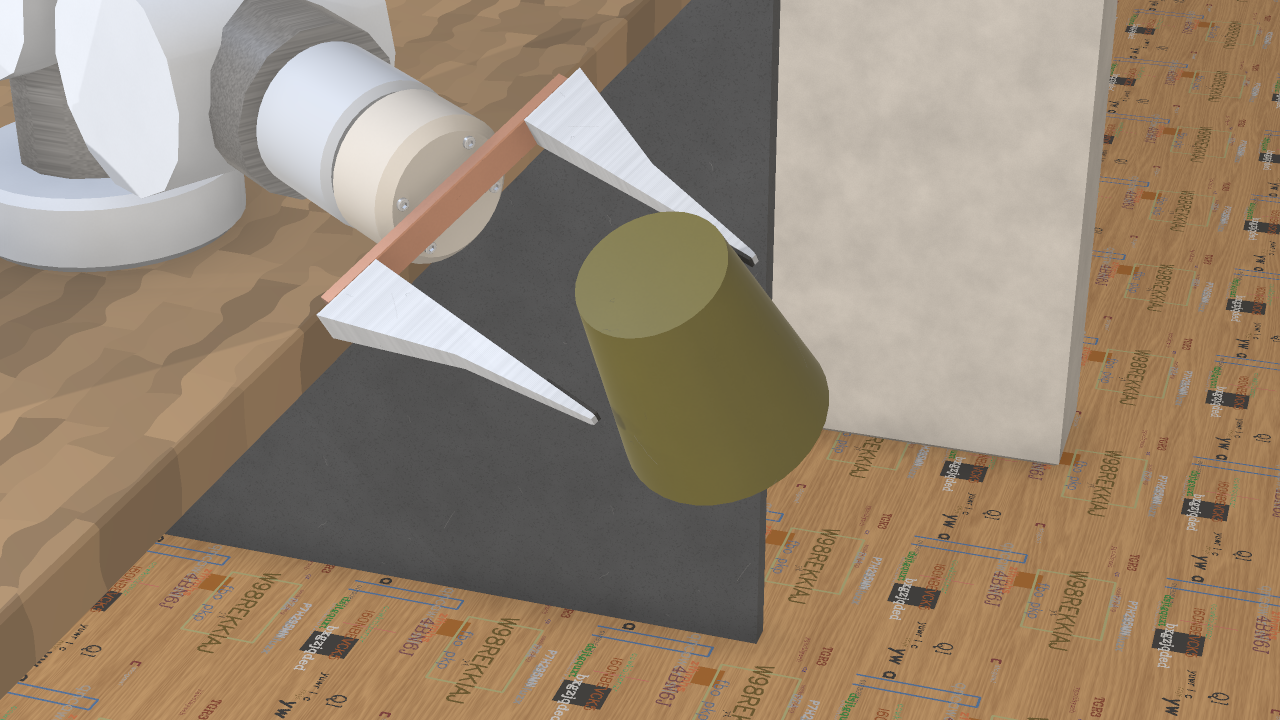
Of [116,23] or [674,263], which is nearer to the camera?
[674,263]

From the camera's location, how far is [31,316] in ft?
3.059

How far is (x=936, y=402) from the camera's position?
2.069 meters

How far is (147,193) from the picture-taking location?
2.926 feet

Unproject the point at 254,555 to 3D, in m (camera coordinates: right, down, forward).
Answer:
(-0.337, 0.171, 1.928)

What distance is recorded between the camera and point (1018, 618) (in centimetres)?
183.9

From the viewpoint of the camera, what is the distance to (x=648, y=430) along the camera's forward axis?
718 mm

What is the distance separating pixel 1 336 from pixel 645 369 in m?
0.346

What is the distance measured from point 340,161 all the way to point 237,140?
61 millimetres

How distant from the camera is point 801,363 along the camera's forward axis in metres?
0.730

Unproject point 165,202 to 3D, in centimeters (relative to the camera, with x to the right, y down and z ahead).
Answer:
(-20.8, -6.9, 96.6)

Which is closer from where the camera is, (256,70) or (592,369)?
(256,70)

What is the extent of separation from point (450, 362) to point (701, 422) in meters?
0.104

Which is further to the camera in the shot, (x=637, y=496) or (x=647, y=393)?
(x=637, y=496)

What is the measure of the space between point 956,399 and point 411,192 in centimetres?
131.9

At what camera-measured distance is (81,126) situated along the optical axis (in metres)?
0.918

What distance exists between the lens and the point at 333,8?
2.926 ft

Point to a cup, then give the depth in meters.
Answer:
(697, 362), 0.693 meters
